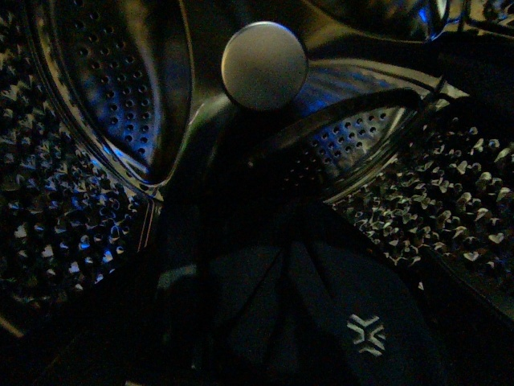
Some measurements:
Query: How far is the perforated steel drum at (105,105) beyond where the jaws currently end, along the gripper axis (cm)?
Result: 30.6
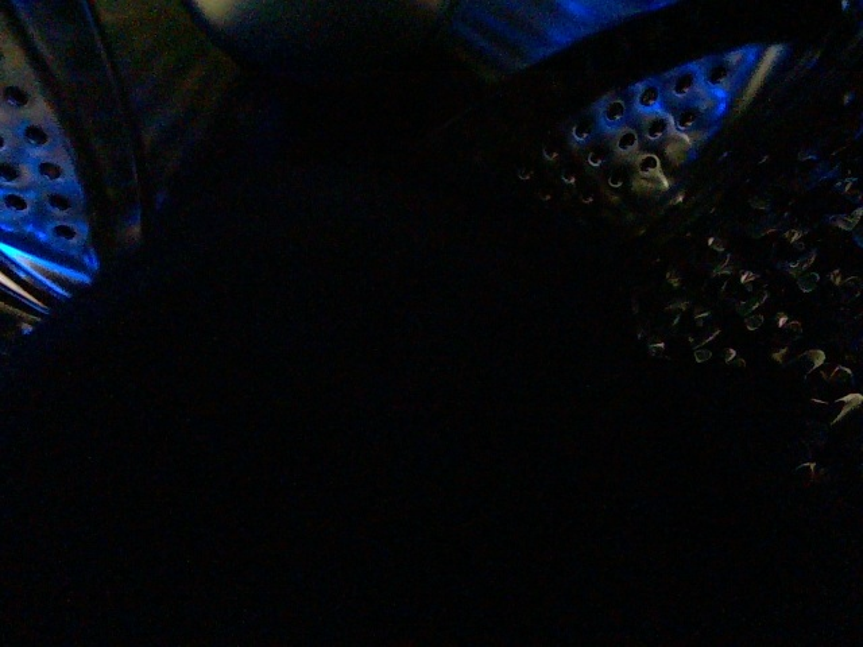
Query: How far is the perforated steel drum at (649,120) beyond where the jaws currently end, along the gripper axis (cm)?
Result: 23.0
